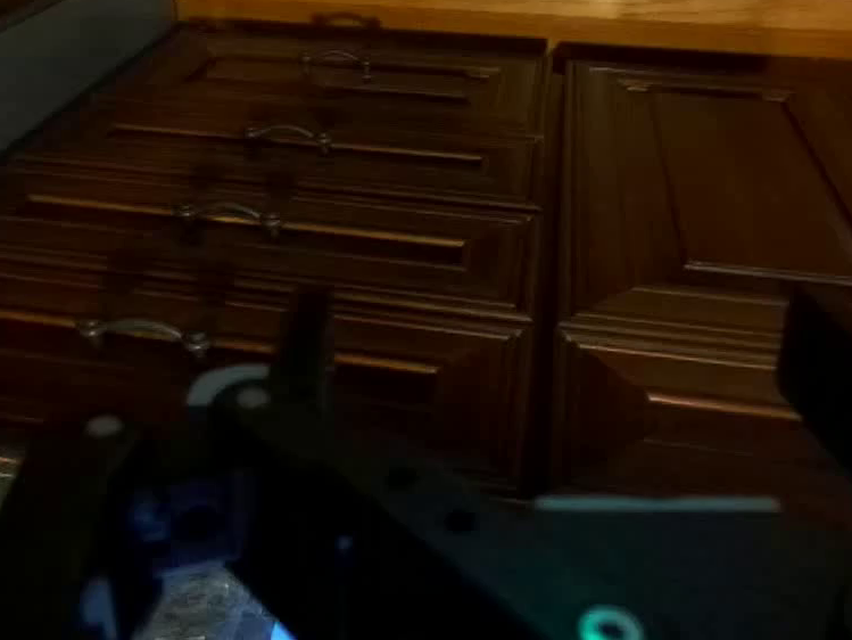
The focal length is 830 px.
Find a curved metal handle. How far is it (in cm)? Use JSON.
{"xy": [189, 211], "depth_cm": 72.1}
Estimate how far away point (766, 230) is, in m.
0.722
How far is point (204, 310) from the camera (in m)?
0.603
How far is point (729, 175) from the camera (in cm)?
81.5
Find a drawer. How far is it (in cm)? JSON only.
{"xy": [129, 226], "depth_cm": 70.9}
